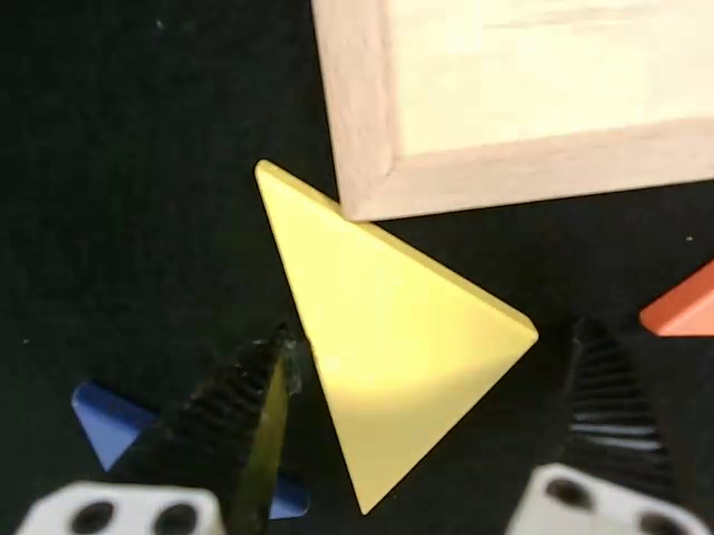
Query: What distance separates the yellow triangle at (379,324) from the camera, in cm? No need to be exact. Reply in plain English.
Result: The yellow triangle at (379,324) appears at a camera distance of 11 cm.
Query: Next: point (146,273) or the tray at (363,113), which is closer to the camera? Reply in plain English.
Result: Looking at point (146,273) and the tray at (363,113), the camera sits closer to the tray at (363,113).
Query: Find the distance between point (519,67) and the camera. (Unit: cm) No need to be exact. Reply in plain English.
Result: The camera is separated from point (519,67) by 9 cm.
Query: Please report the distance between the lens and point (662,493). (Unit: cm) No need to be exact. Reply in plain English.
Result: In this image, the depth of point (662,493) is roughly 7 cm.
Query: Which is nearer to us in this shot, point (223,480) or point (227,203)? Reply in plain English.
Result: Of point (227,203) and point (223,480), the one nearer the lens is point (223,480).
